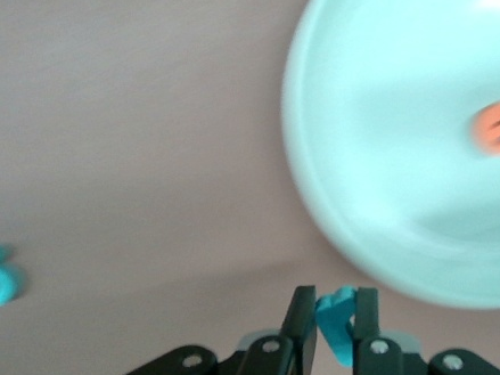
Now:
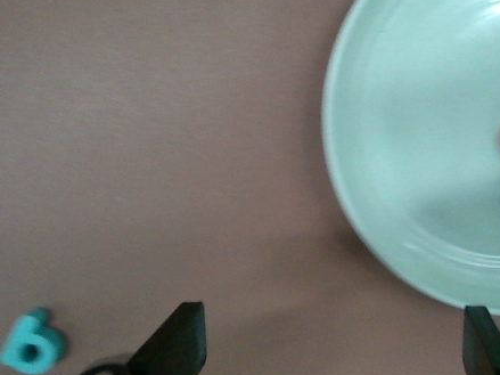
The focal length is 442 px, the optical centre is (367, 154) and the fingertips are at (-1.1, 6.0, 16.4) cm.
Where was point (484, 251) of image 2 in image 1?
[441, 242]
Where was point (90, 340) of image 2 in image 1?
[51, 280]
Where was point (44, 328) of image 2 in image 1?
[6, 263]
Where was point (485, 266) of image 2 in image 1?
[442, 257]
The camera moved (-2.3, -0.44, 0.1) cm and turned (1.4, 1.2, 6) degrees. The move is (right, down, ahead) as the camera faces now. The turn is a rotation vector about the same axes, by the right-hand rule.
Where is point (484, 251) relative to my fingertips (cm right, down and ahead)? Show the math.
Match in image 1: (441, 242)
Lens distortion: small
With the camera's turn undone = (441, 242) rotated by (-1.4, -1.2, -6) degrees = (441, 245)
Parallax in x = 441 − 484 = -43 px
Pixels from centre = 441 − 367 = 74 px
Depth = (focal length × move right − pixels from centre × move ahead) / parallax = (442 × (-2.3) − 74 × 0.1) / (-43) = (-1016.6 − 7.4) / (-43) = -1024 / (-43) = 23.8 cm
Right of the camera = (x − centre x) × depth / focal length = (484 − 367) × 23.8 / 442 = 6.3 cm
Down from the camera = (y − centre y) × depth / focal length = (251 − 154) × 23.8 / 442 = 5.2 cm
Offset = (right, down, depth) − fingertips = (6.3, 5.2, 23.8) − (-1.1, 6.0, 16.4) = (7.4, -0.8, 7.4) cm
Would the fingertips close on that exact spot? no
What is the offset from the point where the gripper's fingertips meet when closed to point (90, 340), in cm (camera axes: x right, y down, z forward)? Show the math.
Match in image 1: (51, 280)
Lens distortion: small
With the camera's turn undone = (51, 280) rotated by (-1.4, -1.2, -6) degrees = (50, 327)
Parallax in x = 50 − 90 = -40 px
Pixels from centre = 50 − 367 = -317 px
Depth = (focal length × move right − pixels from centre × move ahead) / parallax = (442 × (-2.3) − (-317) × 0.1) / (-40) = (-1016.6 − (-31.7)) / (-40) = -984.9 / (-40) = 24.6 cm
Right of the camera ≈ -15.6 cm
Down from the camera ≈ 10.5 cm
Offset = (right, down, depth) − fingertips = (-15.6, 10.5, 24.6) − (-1.1, 6.0, 16.4) = (-14.5, 4.5, 8.2) cm
Would the fingertips close on that exact spot? no
